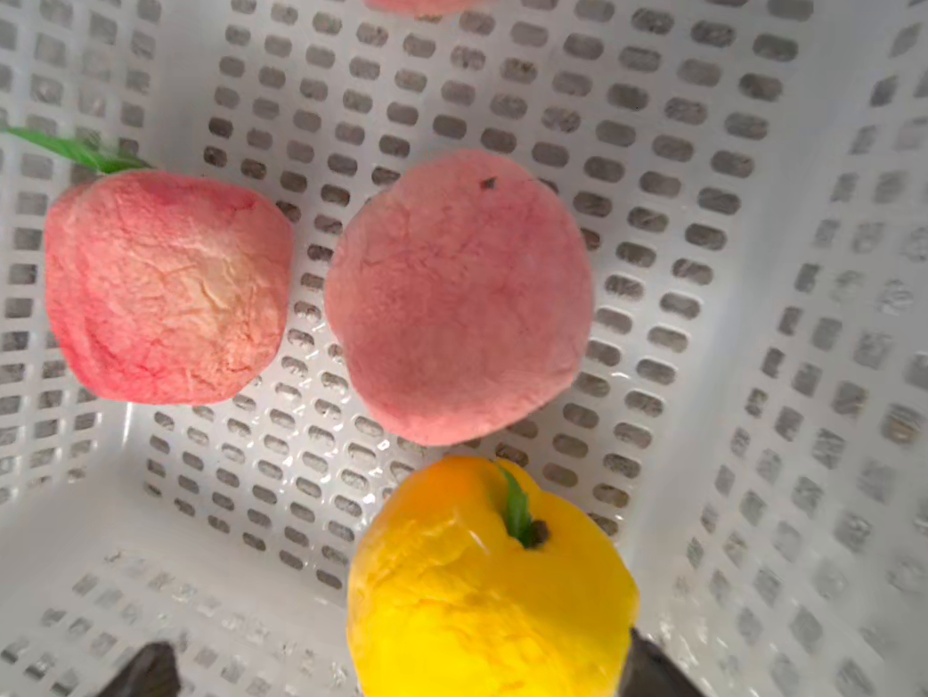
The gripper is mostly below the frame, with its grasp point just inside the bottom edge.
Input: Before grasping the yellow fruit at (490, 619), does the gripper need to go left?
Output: No
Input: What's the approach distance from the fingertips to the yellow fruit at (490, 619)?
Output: 31 millimetres
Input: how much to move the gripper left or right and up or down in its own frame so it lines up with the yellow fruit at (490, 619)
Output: 19 millimetres to the right, 25 millimetres down
